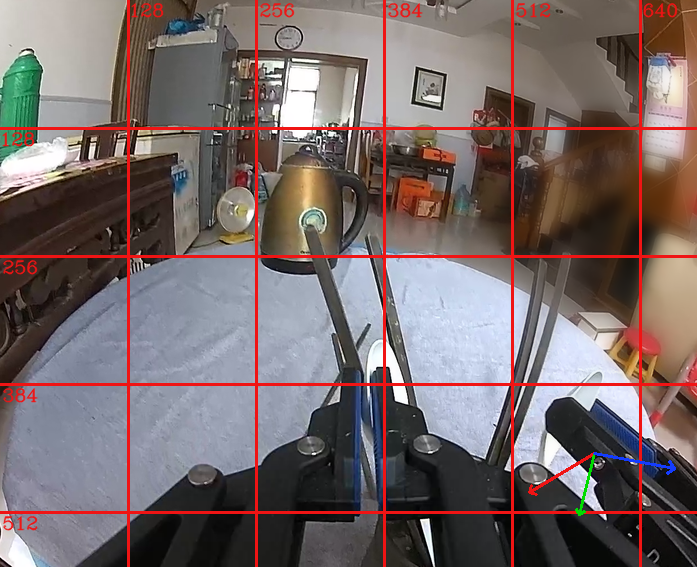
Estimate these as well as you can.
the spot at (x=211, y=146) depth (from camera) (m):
2.55
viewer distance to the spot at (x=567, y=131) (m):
4.62
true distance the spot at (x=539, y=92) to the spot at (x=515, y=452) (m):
5.88
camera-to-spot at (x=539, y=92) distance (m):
4.27
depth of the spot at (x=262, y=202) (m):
3.94
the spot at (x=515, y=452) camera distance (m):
0.28
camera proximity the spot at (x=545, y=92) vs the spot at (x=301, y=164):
spot at (x=301, y=164)
